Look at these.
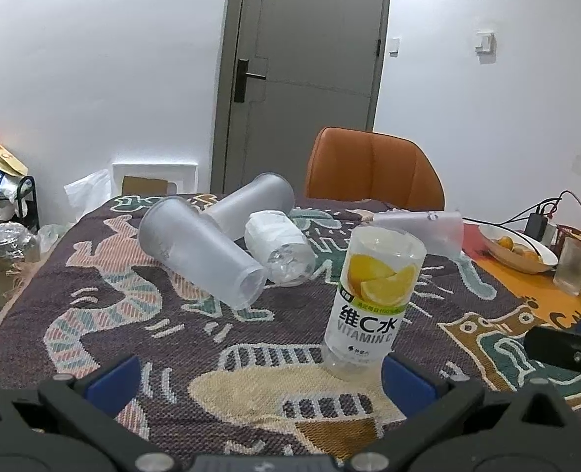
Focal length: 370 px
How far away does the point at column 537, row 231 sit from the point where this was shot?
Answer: Depth: 29.3 inches.
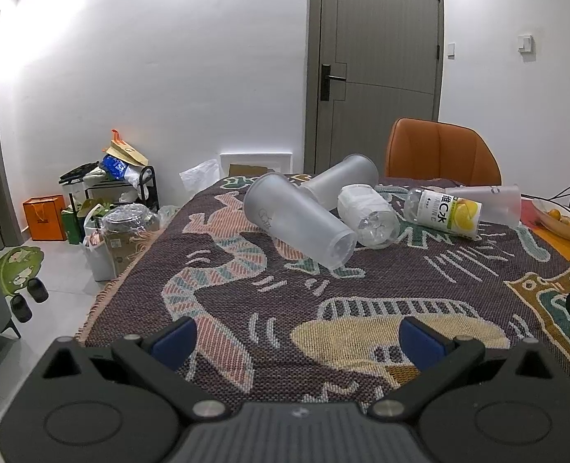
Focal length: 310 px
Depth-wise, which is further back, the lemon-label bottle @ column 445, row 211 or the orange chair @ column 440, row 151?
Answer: The orange chair is deeper.
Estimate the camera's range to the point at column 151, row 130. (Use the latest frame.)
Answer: That's 70.9 inches.
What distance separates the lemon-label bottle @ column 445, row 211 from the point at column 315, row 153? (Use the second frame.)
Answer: approx 60.2 inches
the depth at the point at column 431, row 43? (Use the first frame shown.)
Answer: 57.0 inches or so.
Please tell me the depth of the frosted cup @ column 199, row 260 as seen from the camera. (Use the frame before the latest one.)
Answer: 15.1 inches.
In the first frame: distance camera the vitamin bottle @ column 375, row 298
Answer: That's 10.6 inches.
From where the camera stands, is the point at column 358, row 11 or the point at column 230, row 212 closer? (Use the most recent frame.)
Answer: the point at column 230, row 212
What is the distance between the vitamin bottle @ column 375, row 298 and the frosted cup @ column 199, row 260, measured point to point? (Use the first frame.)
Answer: Looks like 7.8 inches.
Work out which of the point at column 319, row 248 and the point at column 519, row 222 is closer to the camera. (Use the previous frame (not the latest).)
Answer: The point at column 319, row 248 is the nearer one.
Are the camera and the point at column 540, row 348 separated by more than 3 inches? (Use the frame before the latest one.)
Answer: Yes.
